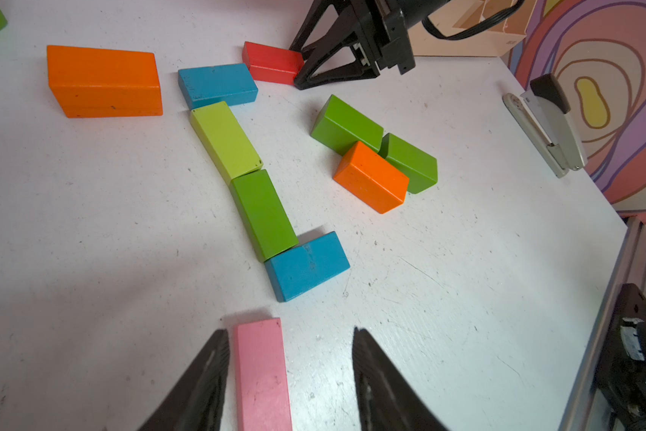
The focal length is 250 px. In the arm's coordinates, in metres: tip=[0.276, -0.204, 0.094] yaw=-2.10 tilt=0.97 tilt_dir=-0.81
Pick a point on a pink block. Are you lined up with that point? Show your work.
Pink block: pixel (260, 369)
Where the gripper would land if lowered vertically: (246, 338)
Gap right in the image: about 0.009 m
Gap up in the image: about -0.016 m
Image right, in the arm's axes = (cos(yaw), sin(yaw)) = (cos(-2.10), sin(-2.10)) = (-0.505, -0.863)
Image up, in the arm's axes = (-sin(yaw), cos(yaw)) = (0.863, -0.505)
Move = gap right * image right + gap up * image up = 0.009 * (-0.505, -0.863) + (-0.016) * (0.863, -0.505) = (-0.018, 0.000) m
Goal = tip + move = (0.276, -0.204) + (-0.018, 0.000) = (0.258, -0.204) m
Distance to move = sqrt((-0.018)^2 + 0.000^2) = 0.018 m
Lined up (within 0.02 m)? 0.018 < 0.02, so yes
